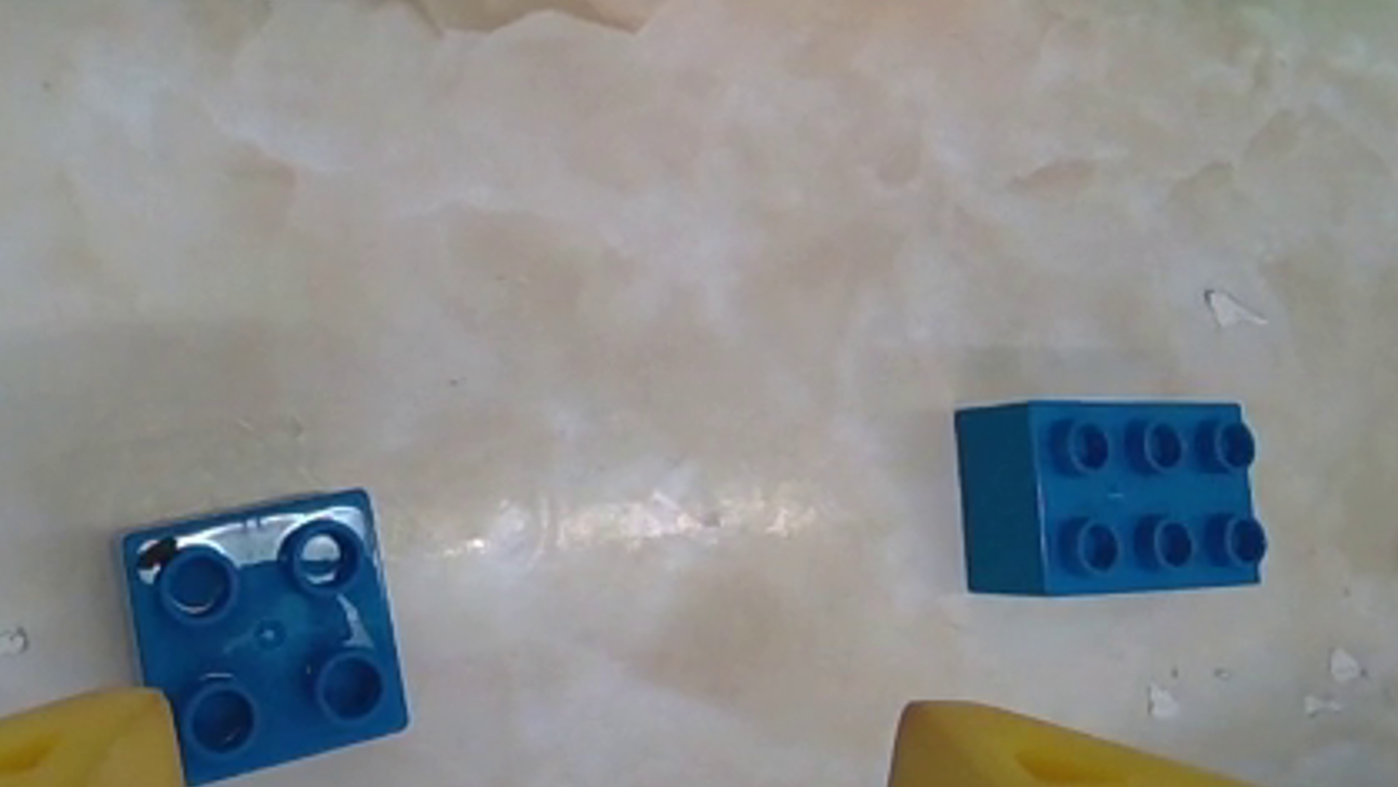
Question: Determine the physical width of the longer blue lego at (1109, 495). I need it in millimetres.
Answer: 32 mm

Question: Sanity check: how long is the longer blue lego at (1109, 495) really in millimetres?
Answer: 52 mm

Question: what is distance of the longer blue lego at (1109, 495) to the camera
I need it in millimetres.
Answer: 216 mm

